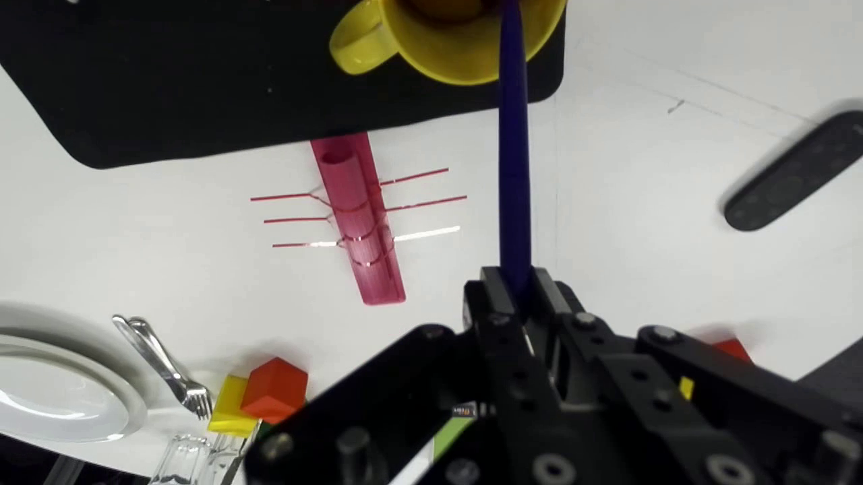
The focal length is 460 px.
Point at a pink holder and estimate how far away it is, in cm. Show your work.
Pixel: (358, 221)
Endpoints: (337, 226), (386, 213)
Span in pixels = √((386 − 337)² + (226 − 213)²) = 51 px
True span ≈ 4.4 cm
Distance = focal length × true span ÷ span in pixels = 460 × 4.4 ÷ 51 = 39.7 cm
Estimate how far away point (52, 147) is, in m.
0.349
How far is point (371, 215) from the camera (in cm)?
37.5
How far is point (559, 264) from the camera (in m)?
0.442
